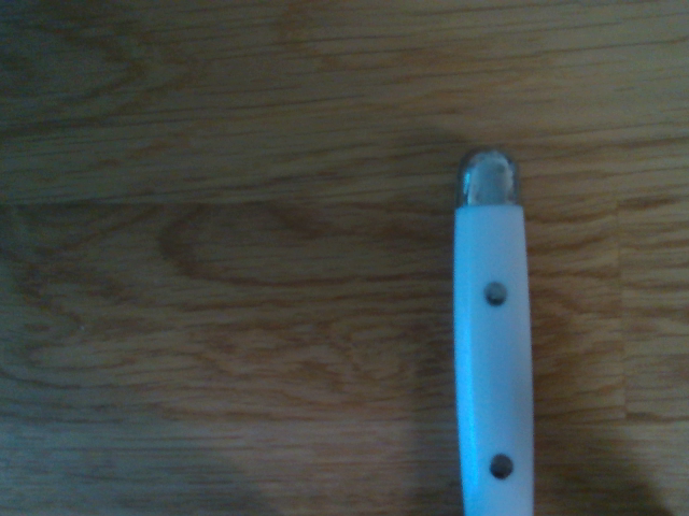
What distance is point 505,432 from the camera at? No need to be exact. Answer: 134 mm
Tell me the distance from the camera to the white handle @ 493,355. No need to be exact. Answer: 137 mm
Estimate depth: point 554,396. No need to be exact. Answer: 152 mm
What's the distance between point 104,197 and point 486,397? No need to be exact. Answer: 100 mm
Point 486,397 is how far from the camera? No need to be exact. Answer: 135 mm
